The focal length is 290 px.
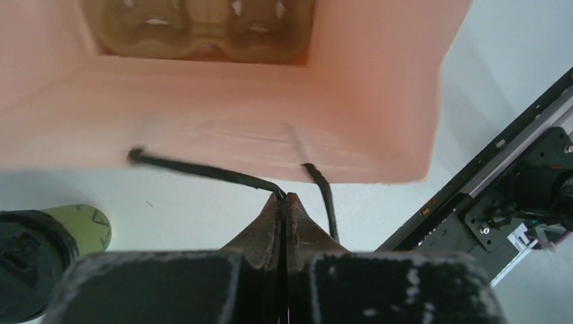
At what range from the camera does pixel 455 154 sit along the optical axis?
15.77 inches

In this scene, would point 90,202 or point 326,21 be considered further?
point 90,202

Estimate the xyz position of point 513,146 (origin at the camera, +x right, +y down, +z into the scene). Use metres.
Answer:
(0.323, -0.023, 0.411)

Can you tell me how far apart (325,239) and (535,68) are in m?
0.50

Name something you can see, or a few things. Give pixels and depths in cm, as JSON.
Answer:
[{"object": "brown cup carrier", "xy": [203, 30], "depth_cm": 30.0}, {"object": "takeout coffee", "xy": [41, 240], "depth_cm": 22.2}]

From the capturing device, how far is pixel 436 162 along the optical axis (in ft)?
1.30

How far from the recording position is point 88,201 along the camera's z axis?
0.33 meters

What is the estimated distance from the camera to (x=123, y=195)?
1.111ft

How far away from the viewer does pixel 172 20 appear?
29.4 centimetres

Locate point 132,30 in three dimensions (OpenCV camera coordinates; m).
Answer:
(-0.159, -0.135, 0.294)

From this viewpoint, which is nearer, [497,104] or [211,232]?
[211,232]

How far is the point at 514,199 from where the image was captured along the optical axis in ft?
1.28

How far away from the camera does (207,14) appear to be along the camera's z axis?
0.29 metres

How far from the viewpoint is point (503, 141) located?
0.41 m

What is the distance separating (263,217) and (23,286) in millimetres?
237

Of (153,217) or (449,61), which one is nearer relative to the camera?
(153,217)

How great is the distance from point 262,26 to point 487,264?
435 millimetres

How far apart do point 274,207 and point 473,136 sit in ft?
1.29
